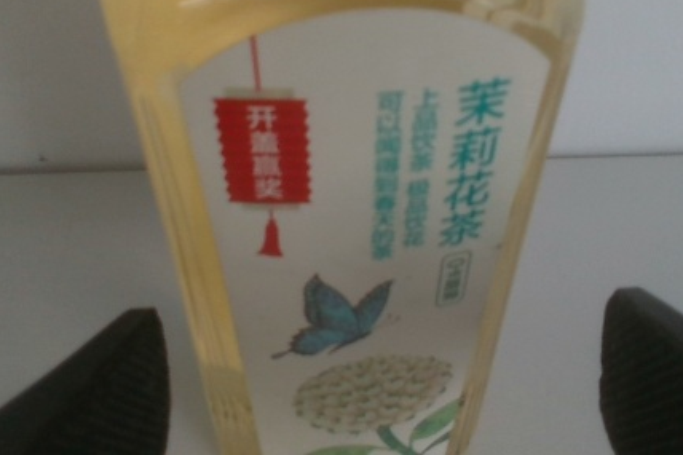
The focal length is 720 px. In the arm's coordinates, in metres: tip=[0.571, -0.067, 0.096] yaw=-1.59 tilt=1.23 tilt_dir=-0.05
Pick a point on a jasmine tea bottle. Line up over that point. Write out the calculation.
Jasmine tea bottle: at (335, 168)
Spot straight below the gripper: (390, 355)
Offset right in the image ≈ -0.011 m
Offset up in the image ≈ 0.003 m
Image right, in the arm's axes = (cos(yaw), sin(yaw)) = (cos(-1.59), sin(-1.59)) = (-0.019, -1.000)
Image up, in the arm's axes = (-sin(yaw), cos(yaw)) = (1.000, -0.019)
Move = offset right × image right + offset up × image up = -0.011 × (-0.019, -1.000) + 0.003 × (1.000, -0.019) = (0.003, 0.011) m
Goal = tip + move = (0.571, -0.067) + (0.003, 0.011) = (0.574, -0.056) m
Length of the move = √(0.003² + 0.011²) = 0.011 m
Already lined up (within 0.02 m)? 0.011 < 0.02, so yes
